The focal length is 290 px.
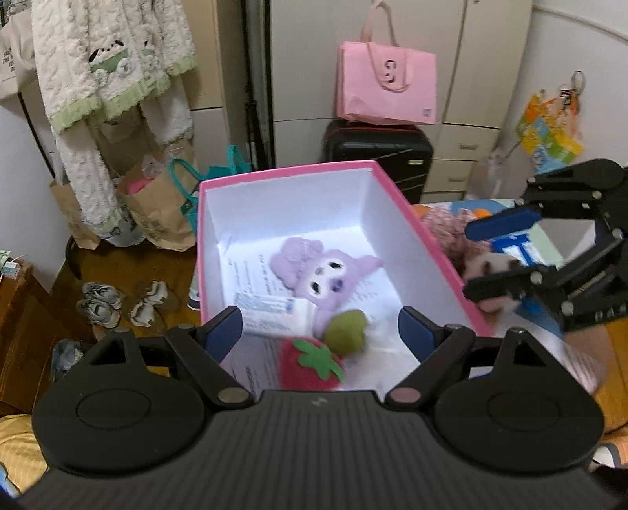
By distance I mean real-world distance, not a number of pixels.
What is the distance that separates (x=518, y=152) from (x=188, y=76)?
4.520 ft

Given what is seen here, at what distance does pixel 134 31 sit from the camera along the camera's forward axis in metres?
0.508

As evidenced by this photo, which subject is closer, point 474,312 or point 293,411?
point 293,411

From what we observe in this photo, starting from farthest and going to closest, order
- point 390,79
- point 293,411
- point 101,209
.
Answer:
point 390,79 → point 101,209 → point 293,411

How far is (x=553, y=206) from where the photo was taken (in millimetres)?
152

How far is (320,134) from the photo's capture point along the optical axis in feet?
3.407

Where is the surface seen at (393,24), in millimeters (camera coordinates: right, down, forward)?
(253, -715, 743)

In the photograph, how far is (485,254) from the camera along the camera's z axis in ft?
1.034

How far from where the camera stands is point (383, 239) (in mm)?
350

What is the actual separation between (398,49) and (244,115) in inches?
27.91

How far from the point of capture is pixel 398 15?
2.362 ft

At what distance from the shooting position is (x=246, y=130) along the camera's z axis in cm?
122.8

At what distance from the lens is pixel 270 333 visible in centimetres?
27.0

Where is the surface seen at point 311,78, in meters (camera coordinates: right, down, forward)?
(-0.018, -0.545, 0.872)

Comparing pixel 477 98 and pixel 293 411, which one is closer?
pixel 293 411

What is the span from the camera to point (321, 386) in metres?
0.228

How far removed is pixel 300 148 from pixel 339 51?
0.400 m

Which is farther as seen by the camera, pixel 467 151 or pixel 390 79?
pixel 467 151

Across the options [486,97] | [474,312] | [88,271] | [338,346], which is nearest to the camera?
[474,312]

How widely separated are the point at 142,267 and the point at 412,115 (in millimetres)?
1224

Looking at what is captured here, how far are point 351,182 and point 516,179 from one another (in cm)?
112.1

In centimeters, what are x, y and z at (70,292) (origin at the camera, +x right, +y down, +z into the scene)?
(-114.2, 23.2, 98.7)

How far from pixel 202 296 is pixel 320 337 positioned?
12.6cm
